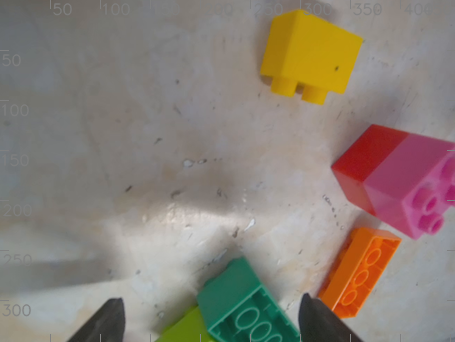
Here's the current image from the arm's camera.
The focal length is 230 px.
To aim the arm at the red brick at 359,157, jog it 8cm right and 4cm up.
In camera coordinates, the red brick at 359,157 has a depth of 12cm.
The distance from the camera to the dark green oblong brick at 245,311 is 11cm.
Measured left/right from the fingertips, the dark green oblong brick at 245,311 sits 2cm right.
